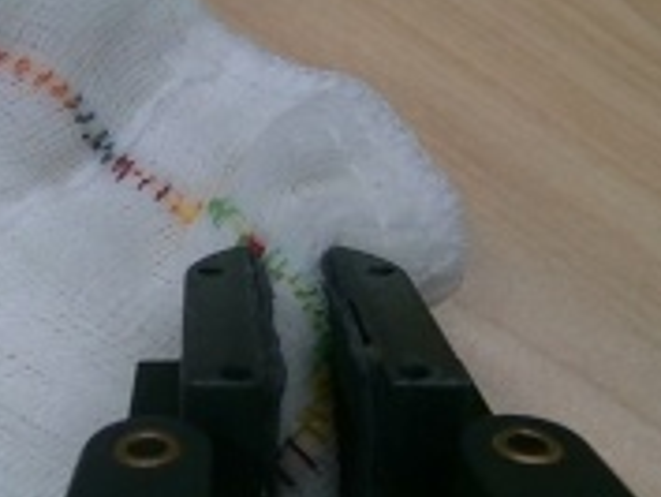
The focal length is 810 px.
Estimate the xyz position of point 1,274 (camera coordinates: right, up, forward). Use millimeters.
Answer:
(-39, -3, 91)

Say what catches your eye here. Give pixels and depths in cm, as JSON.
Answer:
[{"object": "hem", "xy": [50, 91], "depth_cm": 9.6}]

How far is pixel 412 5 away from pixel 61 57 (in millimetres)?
73

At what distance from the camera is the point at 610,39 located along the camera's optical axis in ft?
0.495

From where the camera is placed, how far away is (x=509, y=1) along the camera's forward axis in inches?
5.99

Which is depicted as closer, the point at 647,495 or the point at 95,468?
the point at 95,468

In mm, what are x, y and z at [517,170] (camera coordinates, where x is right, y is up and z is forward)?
(29, 13, 136)

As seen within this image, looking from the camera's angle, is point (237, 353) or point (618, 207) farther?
point (618, 207)

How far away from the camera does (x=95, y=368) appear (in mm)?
89

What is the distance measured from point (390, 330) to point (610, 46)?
9.4 centimetres

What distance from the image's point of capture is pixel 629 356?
4.90 inches

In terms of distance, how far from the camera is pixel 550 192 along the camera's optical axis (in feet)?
0.444

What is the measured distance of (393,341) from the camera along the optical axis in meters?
0.077

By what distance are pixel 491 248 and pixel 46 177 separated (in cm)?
6.8

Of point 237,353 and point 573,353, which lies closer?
point 237,353

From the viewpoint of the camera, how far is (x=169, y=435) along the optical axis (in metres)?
0.065

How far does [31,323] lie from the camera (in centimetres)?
8.9

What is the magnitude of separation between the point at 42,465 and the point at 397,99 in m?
0.085
